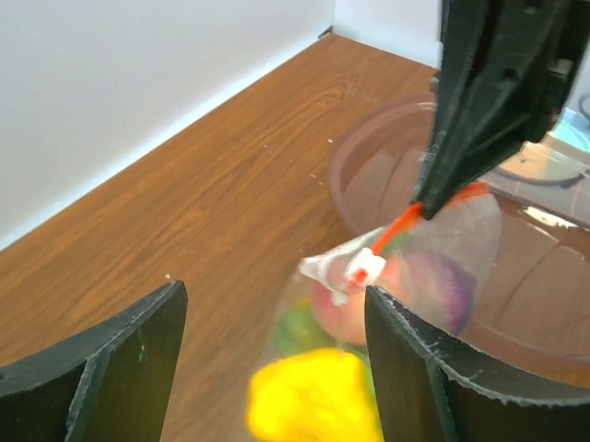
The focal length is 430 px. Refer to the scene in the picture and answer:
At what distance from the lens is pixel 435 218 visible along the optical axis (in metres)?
0.24

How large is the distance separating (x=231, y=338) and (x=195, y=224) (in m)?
0.18

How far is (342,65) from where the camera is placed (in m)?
0.91

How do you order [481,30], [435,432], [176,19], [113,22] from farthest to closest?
[176,19] → [113,22] → [481,30] → [435,432]

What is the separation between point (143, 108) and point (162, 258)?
26.2cm

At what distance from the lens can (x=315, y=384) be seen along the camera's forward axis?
255 millimetres

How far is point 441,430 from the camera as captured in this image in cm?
7.2

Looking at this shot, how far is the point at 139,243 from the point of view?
58.2 cm

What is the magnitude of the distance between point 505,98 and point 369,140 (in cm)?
40.9

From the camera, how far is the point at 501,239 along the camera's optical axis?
0.60m

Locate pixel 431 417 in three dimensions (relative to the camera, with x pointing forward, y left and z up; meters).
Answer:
(0.077, -0.025, -0.035)

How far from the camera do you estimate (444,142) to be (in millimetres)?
223

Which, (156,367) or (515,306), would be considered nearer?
(156,367)

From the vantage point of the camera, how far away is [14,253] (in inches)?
22.28

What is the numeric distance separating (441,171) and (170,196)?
0.49 meters

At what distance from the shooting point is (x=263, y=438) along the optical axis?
0.27 m

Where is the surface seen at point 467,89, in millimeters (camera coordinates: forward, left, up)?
(217, -87, 67)

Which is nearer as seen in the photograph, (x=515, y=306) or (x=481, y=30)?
(x=481, y=30)

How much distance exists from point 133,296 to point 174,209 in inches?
5.80

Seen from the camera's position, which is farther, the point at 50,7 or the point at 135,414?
the point at 50,7

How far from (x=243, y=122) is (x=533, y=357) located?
57.2cm

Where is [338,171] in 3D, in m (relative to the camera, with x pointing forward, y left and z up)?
(0.537, -0.054, 0.062)

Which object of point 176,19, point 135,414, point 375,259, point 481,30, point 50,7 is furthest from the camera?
point 176,19
